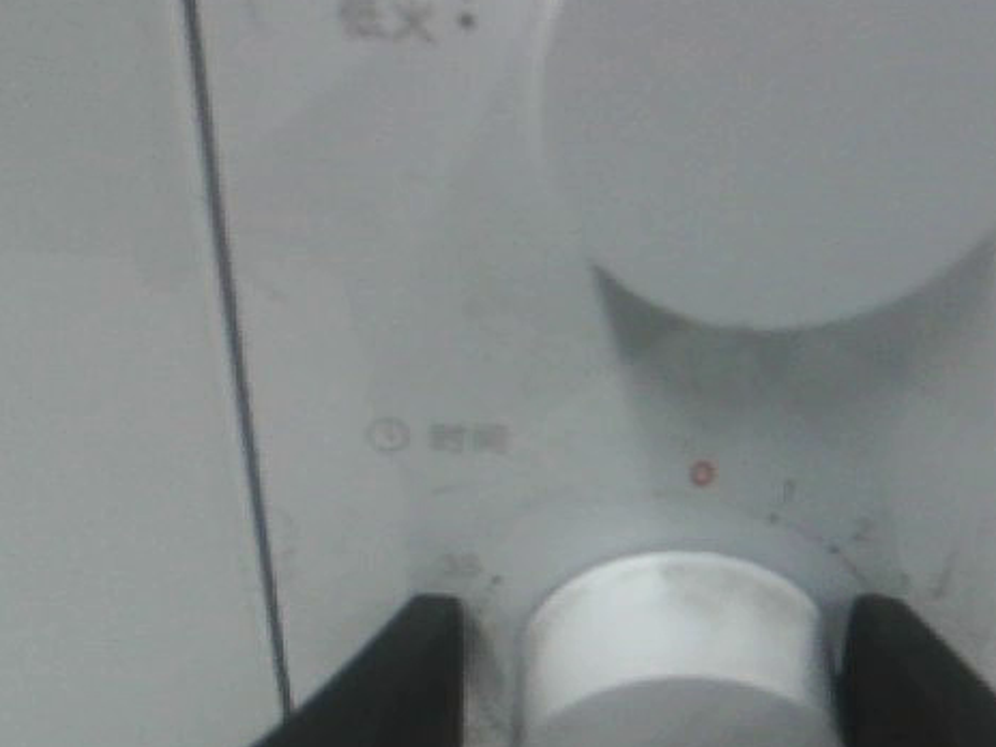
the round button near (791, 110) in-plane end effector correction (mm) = 9 right, 64 up
